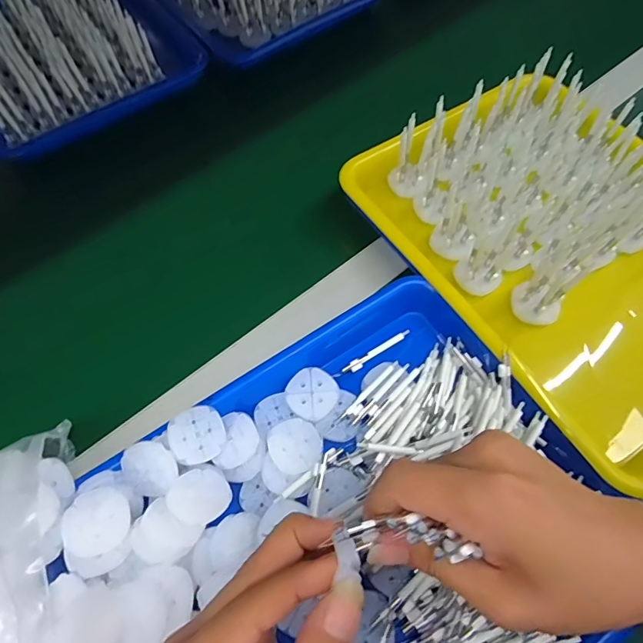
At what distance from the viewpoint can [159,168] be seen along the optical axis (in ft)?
2.344

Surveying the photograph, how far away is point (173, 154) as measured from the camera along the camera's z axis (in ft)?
2.336

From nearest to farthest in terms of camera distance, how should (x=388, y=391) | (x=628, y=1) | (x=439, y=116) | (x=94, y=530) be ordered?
(x=94, y=530)
(x=388, y=391)
(x=439, y=116)
(x=628, y=1)

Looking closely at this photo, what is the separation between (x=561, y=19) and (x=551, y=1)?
0.049 meters

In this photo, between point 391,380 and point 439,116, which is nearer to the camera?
point 391,380

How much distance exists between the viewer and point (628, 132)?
380 mm

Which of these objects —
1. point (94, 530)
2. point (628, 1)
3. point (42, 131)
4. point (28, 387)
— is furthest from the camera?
point (628, 1)

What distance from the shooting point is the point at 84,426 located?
2.168 ft

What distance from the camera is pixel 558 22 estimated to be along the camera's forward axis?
3.019 feet

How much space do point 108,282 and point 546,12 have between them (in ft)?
3.364

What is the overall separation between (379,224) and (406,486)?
23.2 cm

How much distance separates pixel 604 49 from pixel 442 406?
91.8 centimetres

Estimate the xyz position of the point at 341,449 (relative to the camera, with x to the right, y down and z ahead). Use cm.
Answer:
(1.4, 8.9, 31.0)

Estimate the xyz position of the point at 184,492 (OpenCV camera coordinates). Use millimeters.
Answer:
(-84, 105, 276)

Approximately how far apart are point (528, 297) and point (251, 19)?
1.489 ft

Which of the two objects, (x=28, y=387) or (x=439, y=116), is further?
(x=28, y=387)

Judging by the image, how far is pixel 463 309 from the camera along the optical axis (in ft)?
1.076

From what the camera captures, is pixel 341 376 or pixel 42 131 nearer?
pixel 341 376

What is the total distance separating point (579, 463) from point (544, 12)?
3.400 ft

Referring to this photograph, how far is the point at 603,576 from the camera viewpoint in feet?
0.560

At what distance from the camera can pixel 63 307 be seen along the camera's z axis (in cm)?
67.2

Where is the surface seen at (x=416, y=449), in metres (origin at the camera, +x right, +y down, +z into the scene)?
(0.061, 0.083, 0.290)

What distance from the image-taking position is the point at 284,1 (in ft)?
1.727
